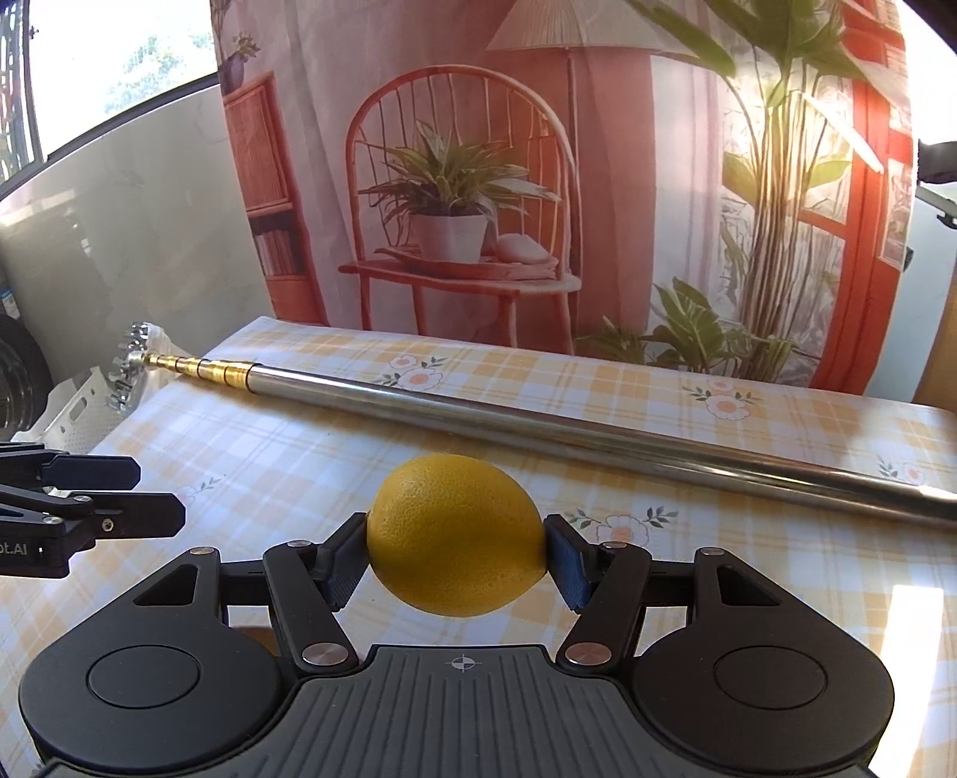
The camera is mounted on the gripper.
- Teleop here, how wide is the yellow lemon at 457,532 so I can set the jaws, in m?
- Just about 0.050 m.
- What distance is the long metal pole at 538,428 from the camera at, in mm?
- About 294 mm.
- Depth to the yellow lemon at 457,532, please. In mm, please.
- 114 mm.
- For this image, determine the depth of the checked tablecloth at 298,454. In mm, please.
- Close to 338 mm.
